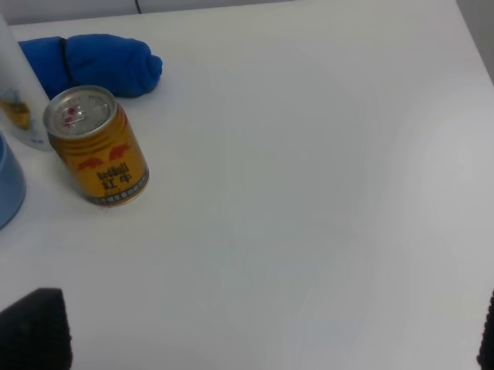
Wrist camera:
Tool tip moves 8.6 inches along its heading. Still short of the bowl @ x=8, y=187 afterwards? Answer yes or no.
yes
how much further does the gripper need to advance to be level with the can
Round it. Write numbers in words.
twelve inches
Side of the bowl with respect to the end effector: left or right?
left
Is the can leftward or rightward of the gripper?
left
